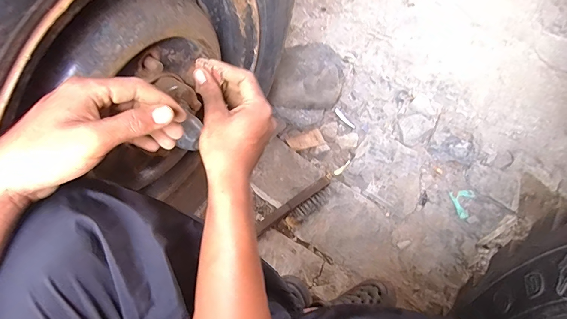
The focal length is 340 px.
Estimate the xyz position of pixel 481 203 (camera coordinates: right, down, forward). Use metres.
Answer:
(0.479, 0.106, 0.821)

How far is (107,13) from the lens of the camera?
1.157 feet

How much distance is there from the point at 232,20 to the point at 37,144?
391 millimetres

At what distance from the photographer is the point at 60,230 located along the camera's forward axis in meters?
0.276

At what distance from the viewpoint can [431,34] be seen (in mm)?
1134

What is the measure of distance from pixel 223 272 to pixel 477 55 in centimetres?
111.8

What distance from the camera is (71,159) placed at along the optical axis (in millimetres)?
247

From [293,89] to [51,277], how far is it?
692 mm

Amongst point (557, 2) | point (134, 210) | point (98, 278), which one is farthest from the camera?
point (557, 2)

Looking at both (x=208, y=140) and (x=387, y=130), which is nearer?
(x=208, y=140)

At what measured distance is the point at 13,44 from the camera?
254 mm

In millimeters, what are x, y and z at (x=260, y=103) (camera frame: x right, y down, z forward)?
(-25, -61, 369)

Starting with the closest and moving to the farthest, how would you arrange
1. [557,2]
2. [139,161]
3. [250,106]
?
1. [250,106]
2. [139,161]
3. [557,2]

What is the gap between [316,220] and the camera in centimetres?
78.5

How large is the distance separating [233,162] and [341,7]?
1.031 meters

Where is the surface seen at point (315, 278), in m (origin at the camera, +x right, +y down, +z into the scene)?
(0.068, 0.254, 0.722)

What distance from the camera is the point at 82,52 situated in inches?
13.65

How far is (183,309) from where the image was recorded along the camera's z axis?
1.090 feet

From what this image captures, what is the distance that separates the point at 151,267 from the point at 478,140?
86.4cm

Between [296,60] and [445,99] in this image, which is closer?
[296,60]

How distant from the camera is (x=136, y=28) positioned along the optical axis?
0.374 metres

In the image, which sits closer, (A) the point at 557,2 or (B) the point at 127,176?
(B) the point at 127,176

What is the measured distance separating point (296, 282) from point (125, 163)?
1.255ft
